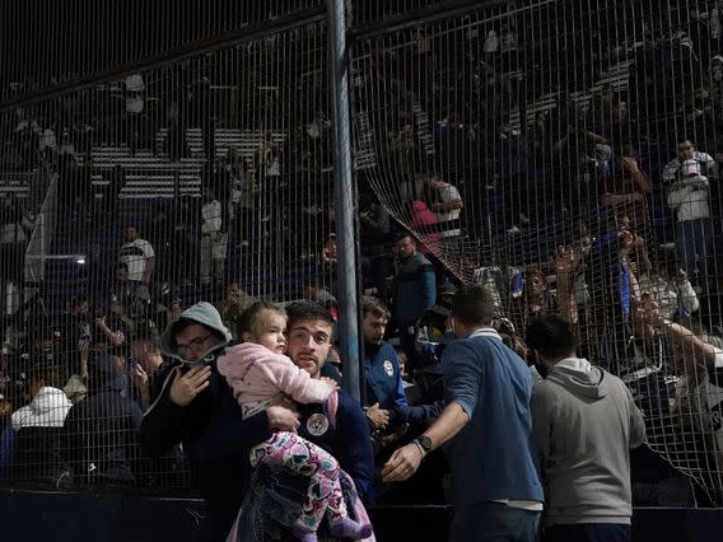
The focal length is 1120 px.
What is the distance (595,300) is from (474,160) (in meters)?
0.86

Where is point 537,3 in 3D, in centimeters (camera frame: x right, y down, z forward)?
(81, -123, 516)

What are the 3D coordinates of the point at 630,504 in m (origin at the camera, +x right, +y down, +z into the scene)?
(1.11, 0.97, 4.61)

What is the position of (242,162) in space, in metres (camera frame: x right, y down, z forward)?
(-0.63, -0.57, 5.94)

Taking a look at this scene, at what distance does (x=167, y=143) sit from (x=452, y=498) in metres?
2.65

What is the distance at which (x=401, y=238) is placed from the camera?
18.2 ft

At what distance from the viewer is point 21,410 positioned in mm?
6787

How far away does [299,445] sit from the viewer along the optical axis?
409 centimetres

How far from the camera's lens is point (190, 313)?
15.0ft

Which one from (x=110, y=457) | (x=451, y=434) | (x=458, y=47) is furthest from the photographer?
(x=110, y=457)

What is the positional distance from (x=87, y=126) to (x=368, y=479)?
3.42 m

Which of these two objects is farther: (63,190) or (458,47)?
(63,190)

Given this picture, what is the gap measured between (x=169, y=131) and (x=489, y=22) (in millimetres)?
1996

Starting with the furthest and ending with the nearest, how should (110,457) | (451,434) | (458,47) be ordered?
(110,457)
(458,47)
(451,434)

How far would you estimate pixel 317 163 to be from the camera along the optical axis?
18.8ft

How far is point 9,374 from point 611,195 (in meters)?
3.99

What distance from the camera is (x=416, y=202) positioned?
17.9 feet

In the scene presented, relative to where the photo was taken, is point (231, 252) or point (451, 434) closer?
point (451, 434)

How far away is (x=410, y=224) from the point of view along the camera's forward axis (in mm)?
5471

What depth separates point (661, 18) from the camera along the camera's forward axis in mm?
4823

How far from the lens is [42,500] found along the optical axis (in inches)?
253

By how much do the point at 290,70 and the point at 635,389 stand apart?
244cm
